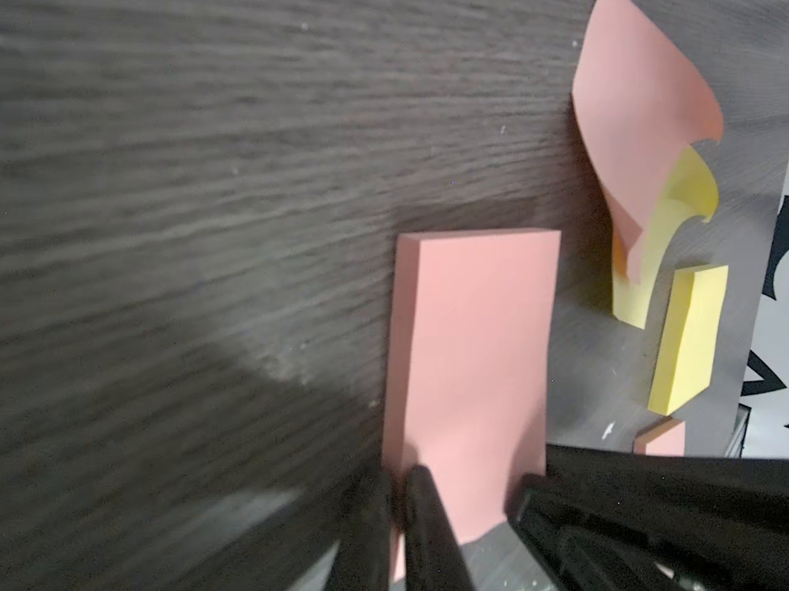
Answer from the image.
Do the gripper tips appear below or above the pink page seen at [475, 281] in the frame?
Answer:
In the frame, the gripper tips are below the pink page seen at [475, 281].
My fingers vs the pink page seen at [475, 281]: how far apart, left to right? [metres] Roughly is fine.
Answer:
0.02 metres right, approximately.
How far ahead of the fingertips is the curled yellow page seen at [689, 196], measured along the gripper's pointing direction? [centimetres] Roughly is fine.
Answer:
Roughly 11 centimetres.
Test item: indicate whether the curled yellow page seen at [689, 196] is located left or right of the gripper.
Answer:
right
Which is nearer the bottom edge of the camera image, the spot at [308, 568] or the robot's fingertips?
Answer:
The spot at [308, 568] is closer to the bottom edge than the robot's fingertips.
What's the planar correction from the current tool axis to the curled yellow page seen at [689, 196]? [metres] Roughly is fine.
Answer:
Go 0.13 metres right and 0.03 metres up.
